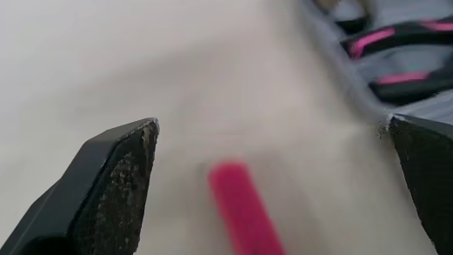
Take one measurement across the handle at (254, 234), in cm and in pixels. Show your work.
Actual size ~ 1.9 cm
Edges: (231, 245), (273, 226)
Apparent size = sqrt((273 - 231)**2 + (245 - 226)**2) = 46 px
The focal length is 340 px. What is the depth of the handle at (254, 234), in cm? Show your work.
Distance = focal length * actual size / apparent size = 340 * 1.9 / 46 = 14.0 cm
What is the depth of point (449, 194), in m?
0.073
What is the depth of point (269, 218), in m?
0.145
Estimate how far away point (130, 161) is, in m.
0.079
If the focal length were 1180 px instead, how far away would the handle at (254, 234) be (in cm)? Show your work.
Distance = focal length * actual size / apparent size = 1180 * 1.9 / 46 = 48.7 cm
